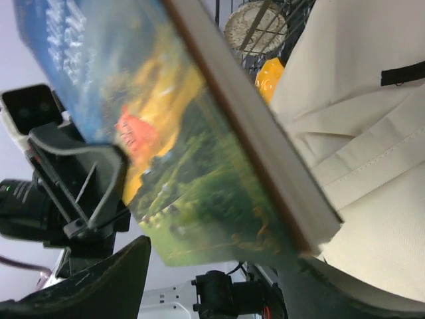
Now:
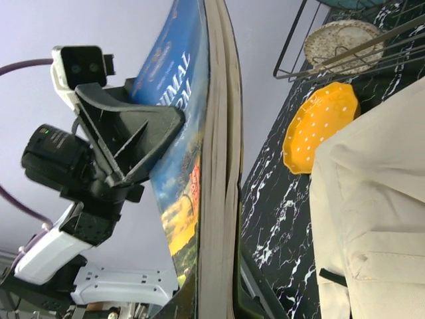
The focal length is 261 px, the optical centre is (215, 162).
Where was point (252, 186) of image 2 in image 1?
hidden
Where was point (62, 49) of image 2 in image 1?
moved
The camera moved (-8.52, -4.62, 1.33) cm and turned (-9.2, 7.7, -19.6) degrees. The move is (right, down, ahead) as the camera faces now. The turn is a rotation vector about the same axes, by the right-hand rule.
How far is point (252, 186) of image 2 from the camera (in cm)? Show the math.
Match in image 1: hidden, so can't triangulate
Depth by eye ≈ 60.7 cm
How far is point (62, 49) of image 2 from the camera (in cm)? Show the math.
Match in image 1: it moved, so can't triangulate
Depth by eye ≈ 21.9 cm
